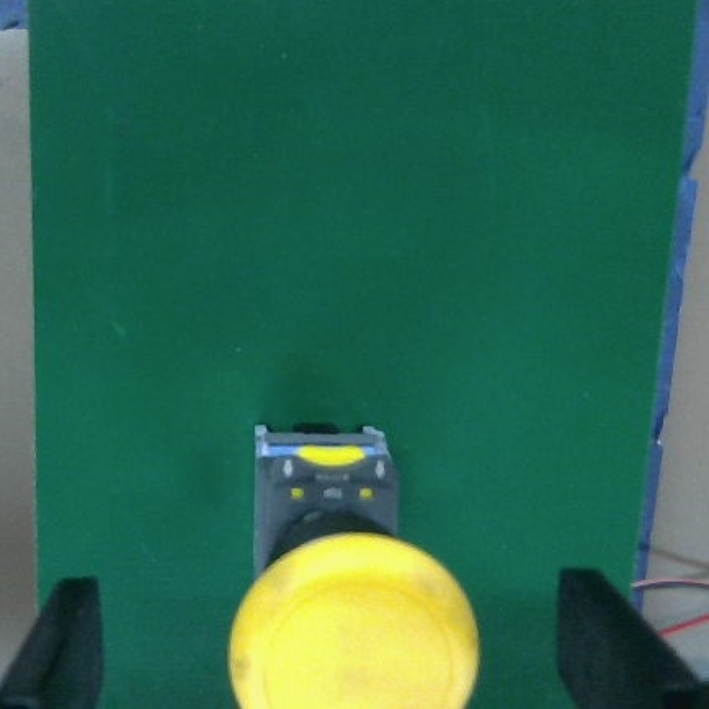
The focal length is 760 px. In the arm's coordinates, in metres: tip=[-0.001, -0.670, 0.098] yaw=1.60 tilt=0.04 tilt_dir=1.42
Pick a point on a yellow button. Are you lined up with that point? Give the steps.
Yellow button: pixel (356, 623)
Going straight down, the gripper lands at: (323, 590)
Gap right in the image ≈ 0.003 m
Gap up in the image ≈ 0.005 m (measured in the arm's xy plane; from this camera angle, the point appears below the landing spot)
Image right, in the arm's axes = (cos(yaw), sin(yaw)) = (cos(1.60), sin(1.60)) = (-0.029, 1.000)
Image up, in the arm's axes = (-sin(yaw), cos(yaw)) = (-1.000, -0.029)
Move = gap right × image right + gap up × image up = 0.003 × (-0.029, 1.000) + 0.005 × (-1.000, -0.029) = (-0.005, 0.003) m
New position = tip + move = (-0.001, -0.670) + (-0.005, 0.003) = (-0.006, -0.667) m
Distance to move = √((-0.005)² + 0.003²) = 0.006 m
Lined up (within 0.02 m)? 0.006 < 0.02, so yes
